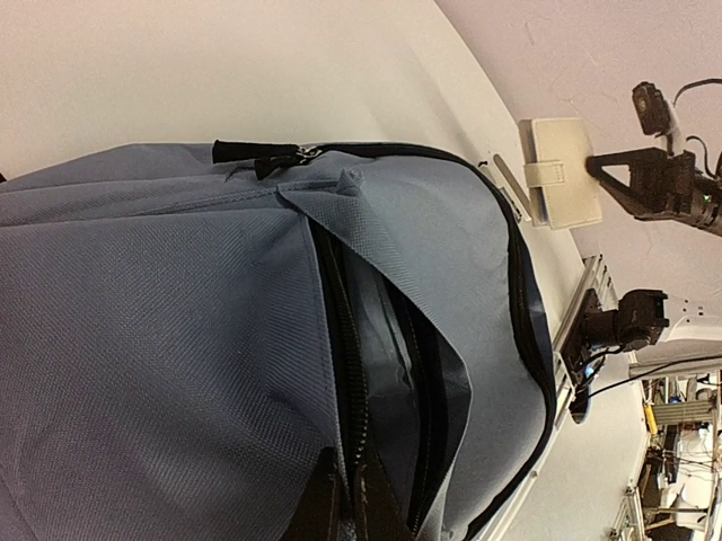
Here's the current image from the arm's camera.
At what distance from the camera does pixel x=630, y=142 appear?
A. 30.2 cm
B. 53.5 cm
B

At what distance from the camera does pixel x=332, y=497 appear?
A. 6.8 cm
B. 10.9 cm
C. 4.3 cm
D. 2.7 cm
A

At what distance from the camera does pixel x=140, y=102 appear?
A. 6.8 cm
B. 13.5 cm
C. 53.2 cm
D. 26.8 cm
D

At what distance from the camera does pixel x=551, y=443 appear?
A. 45.8 cm
B. 143.7 cm
C. 81.1 cm
A

